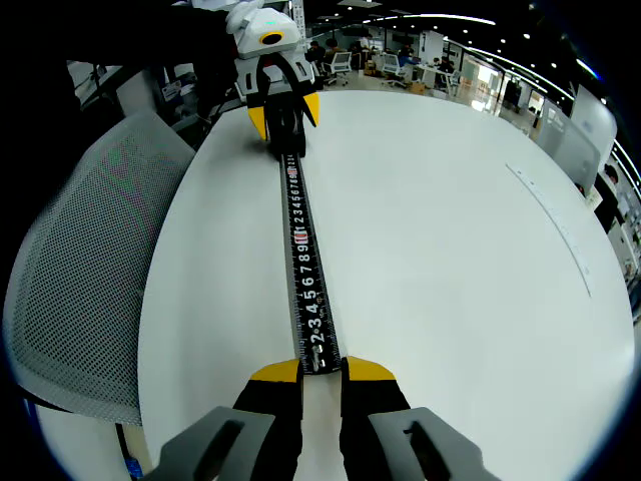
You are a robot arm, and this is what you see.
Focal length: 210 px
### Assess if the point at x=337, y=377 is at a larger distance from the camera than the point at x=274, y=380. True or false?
True

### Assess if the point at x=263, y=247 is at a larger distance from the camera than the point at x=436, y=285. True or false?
True

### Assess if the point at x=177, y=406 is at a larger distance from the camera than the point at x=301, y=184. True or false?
False

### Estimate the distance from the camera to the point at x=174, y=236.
196 millimetres

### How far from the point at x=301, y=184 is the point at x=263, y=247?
81 millimetres

